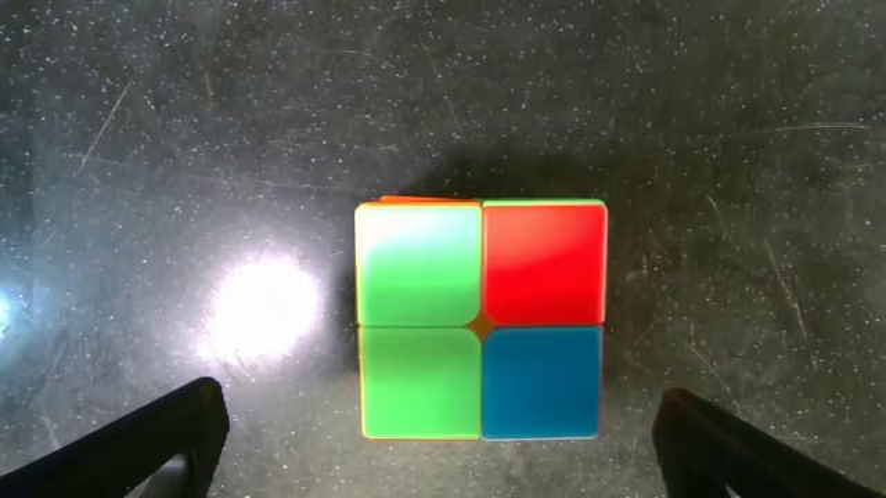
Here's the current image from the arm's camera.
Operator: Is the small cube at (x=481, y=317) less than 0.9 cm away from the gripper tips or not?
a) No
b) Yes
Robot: a
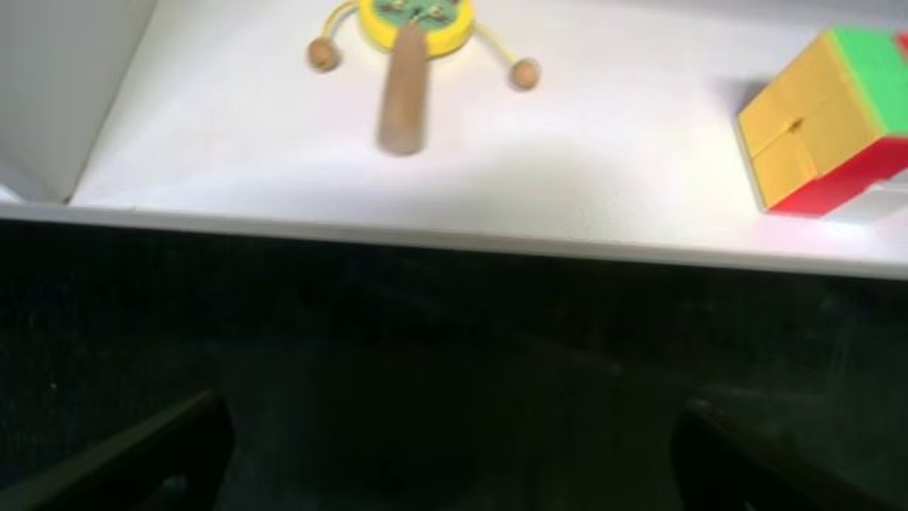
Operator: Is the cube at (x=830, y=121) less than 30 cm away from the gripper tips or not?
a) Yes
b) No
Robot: a
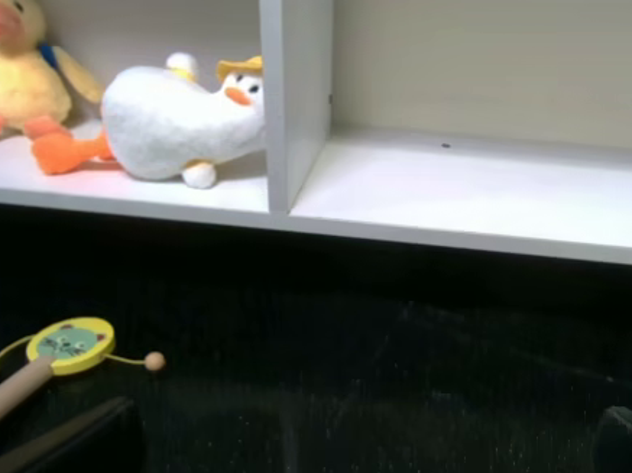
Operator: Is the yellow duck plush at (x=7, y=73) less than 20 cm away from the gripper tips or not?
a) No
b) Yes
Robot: a
